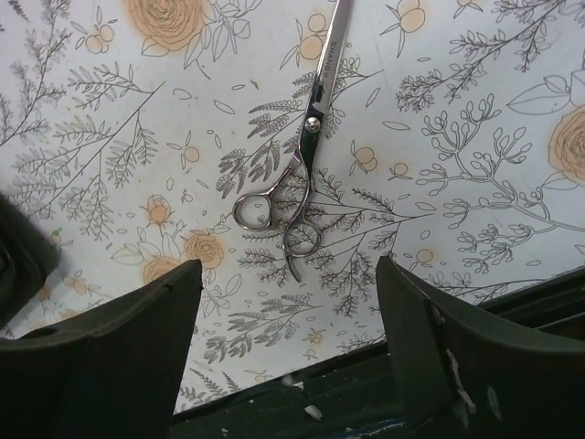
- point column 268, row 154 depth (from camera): 201 mm
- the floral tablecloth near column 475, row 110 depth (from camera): 172 mm
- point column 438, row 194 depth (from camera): 193 mm
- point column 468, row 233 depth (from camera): 199 mm
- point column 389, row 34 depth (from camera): 166 mm
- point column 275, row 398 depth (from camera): 288 mm
